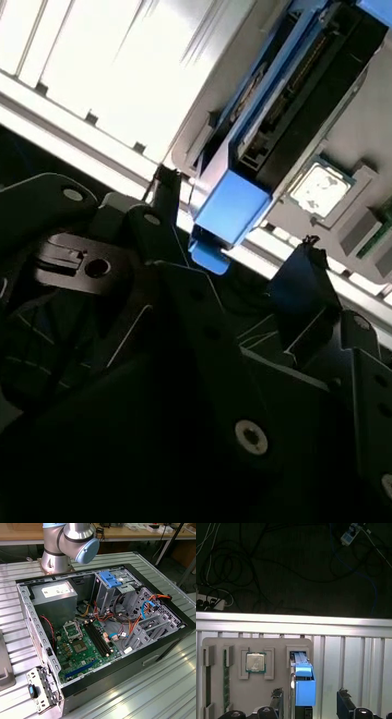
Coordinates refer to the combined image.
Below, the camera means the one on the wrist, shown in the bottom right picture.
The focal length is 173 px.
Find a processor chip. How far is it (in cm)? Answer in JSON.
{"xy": [255, 662], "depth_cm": 31.1}
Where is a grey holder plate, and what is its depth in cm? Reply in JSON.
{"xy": [238, 701], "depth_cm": 32.4}
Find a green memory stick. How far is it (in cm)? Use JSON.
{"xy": [225, 680], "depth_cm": 30.4}
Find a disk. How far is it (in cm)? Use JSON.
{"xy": [302, 684], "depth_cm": 17.5}
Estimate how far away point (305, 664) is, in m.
0.182
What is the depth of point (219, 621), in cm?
32.9
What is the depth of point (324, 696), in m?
0.335
